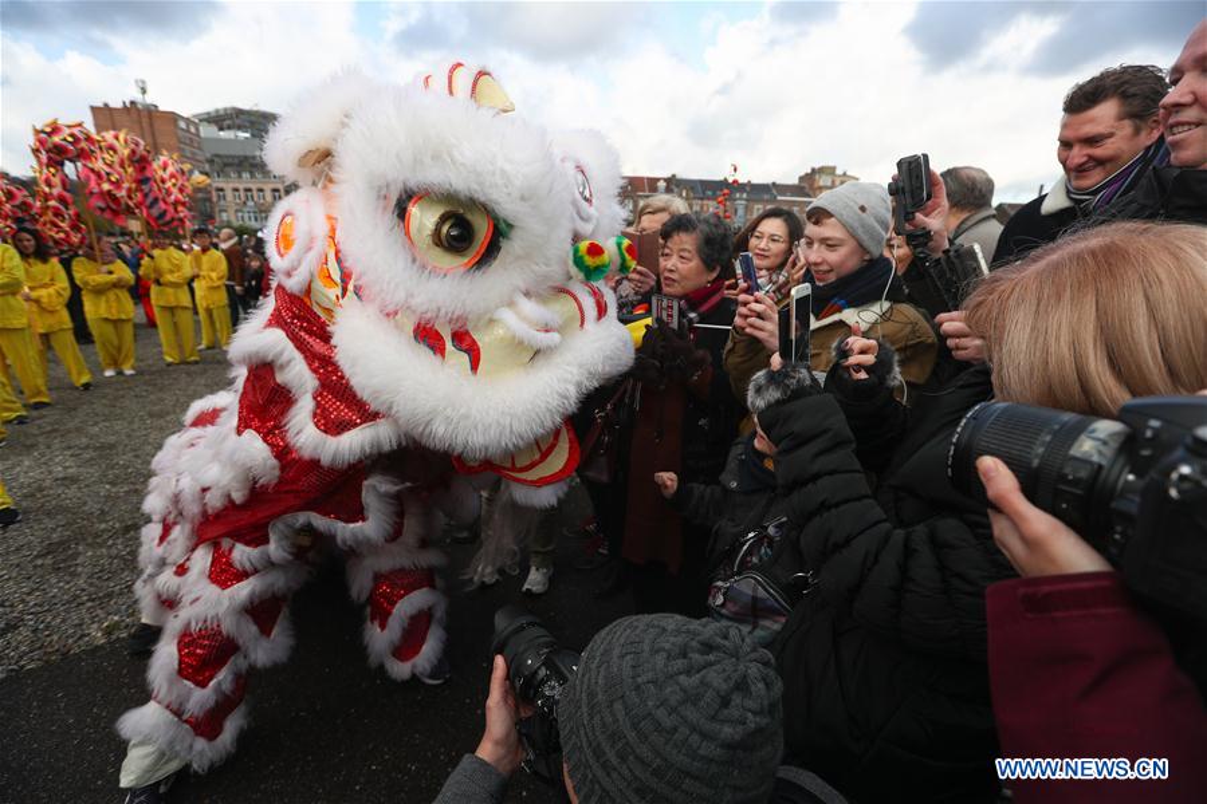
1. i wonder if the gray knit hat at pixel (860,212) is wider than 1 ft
no
